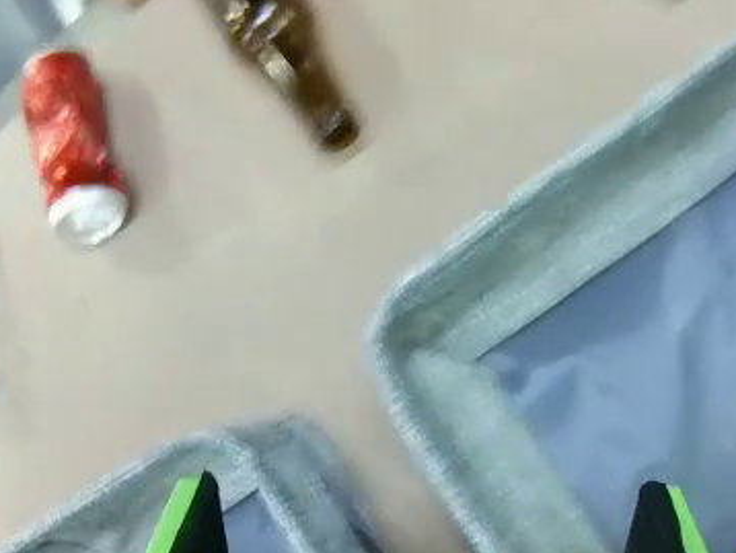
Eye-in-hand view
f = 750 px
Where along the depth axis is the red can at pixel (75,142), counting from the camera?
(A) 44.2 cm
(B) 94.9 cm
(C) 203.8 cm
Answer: (A) 44.2 cm
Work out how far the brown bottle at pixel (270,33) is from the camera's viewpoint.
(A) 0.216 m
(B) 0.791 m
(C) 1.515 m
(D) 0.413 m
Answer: (D) 0.413 m
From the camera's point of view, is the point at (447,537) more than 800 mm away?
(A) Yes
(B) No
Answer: (B) No
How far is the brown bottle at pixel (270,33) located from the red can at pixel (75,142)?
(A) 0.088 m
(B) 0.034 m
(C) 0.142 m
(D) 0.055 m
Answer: (C) 0.142 m
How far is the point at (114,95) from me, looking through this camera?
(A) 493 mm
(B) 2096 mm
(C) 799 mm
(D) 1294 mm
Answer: (A) 493 mm
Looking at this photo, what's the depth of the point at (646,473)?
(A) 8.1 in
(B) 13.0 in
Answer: (B) 13.0 in
